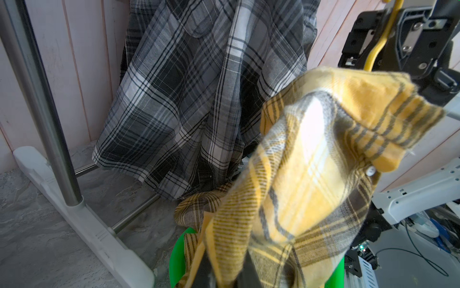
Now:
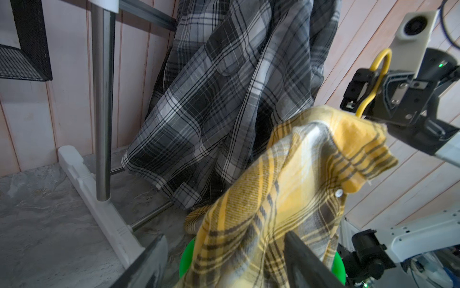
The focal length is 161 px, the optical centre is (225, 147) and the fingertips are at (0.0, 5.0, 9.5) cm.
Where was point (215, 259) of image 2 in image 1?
out of view
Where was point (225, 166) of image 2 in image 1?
[210, 150]
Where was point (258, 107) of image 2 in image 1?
[240, 74]
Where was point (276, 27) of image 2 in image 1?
out of view
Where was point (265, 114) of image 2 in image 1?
[251, 83]
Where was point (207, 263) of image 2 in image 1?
out of view
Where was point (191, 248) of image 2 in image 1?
[181, 245]
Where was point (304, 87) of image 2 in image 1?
[295, 39]
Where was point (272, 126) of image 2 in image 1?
[259, 96]
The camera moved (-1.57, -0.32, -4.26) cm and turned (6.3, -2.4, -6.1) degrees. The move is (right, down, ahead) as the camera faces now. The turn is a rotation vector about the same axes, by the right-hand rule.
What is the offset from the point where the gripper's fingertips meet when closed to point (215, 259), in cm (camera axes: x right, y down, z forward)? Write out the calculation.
In image 1: out of view, so can't triangulate
Depth ~ 10.4 cm
Right of the camera ~ -0.7 cm
Down from the camera ~ 6.7 cm
From the fingertips = (right, down, depth) - fingertips = (-0.7, 6.7, 10.4) - (0.0, 5.0, 9.5) = (-0.7, 1.7, 0.9) cm
Between the fingers? no
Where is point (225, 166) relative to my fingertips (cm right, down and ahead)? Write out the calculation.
In image 1: (210, 150)
Lens distortion: small
Corrected for the turn = (210, 150) rotated by (-6.3, 2.4, 6.1) degrees = (216, 166)
Disparity in x = 216 - 225 = -9 px, too small to triangulate
Depth ~ 33.9 cm
Right of the camera ~ -0.1 cm
Down from the camera ~ 3.7 cm
From the fingertips = (right, down, depth) - fingertips = (-0.1, 3.7, 33.9) - (0.0, 5.0, 9.5) = (-0.1, -1.3, 24.4) cm
Between the fingers? no
